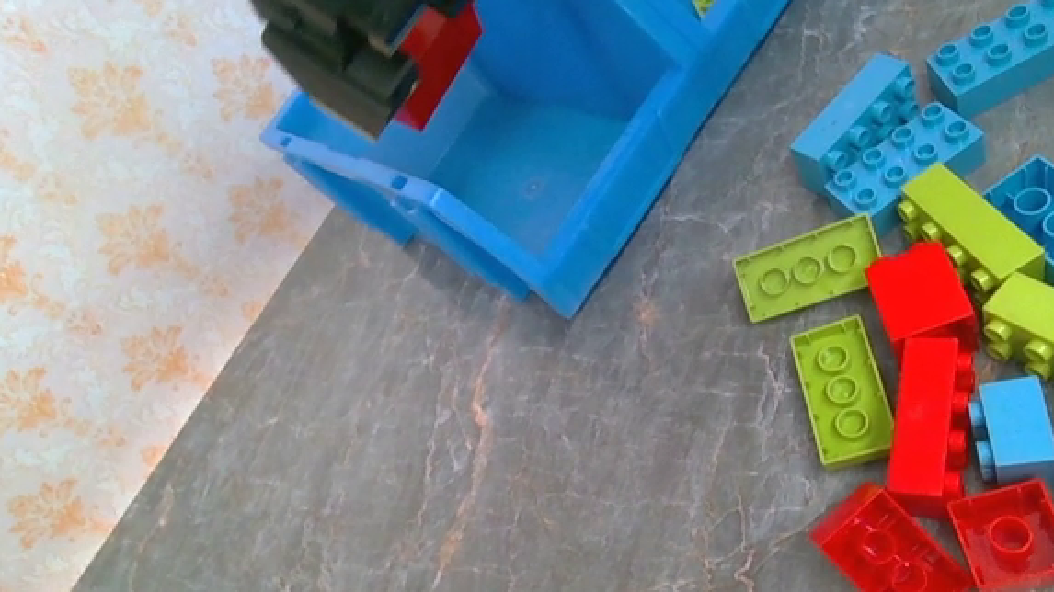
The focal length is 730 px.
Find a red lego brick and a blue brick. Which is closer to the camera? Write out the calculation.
Red lego brick: at (872, 541), depth ≈ 26.7 cm
Blue brick: at (1043, 35), depth ≈ 32.0 cm
Depths: 26.7 < 32.0
Closer: red lego brick
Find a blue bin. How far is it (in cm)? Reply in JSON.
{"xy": [578, 102], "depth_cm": 48.0}
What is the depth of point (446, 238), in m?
0.39
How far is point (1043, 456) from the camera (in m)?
0.24
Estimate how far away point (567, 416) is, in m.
0.39
